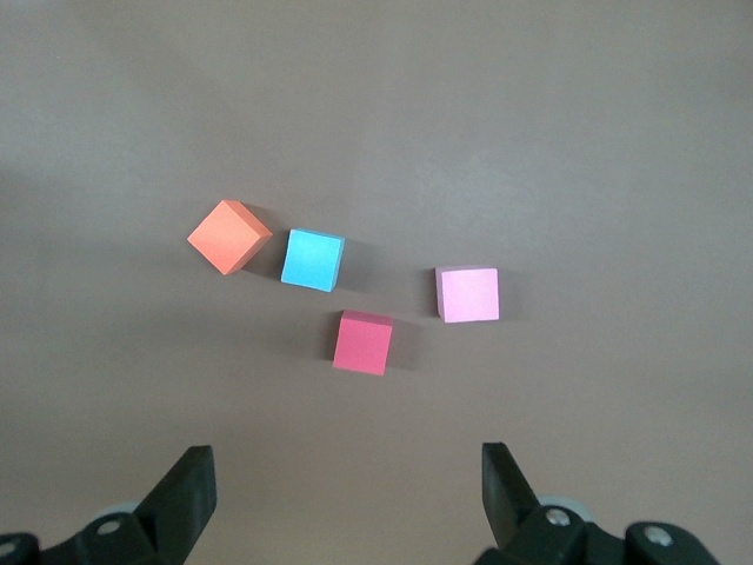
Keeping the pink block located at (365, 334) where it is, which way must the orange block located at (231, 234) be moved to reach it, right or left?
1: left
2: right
2: right
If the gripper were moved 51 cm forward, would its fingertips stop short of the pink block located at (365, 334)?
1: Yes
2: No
2: No
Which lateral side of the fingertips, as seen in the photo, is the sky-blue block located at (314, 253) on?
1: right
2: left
2: left
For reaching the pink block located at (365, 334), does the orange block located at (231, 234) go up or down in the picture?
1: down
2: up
1: down
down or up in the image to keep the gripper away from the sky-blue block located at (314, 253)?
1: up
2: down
2: down
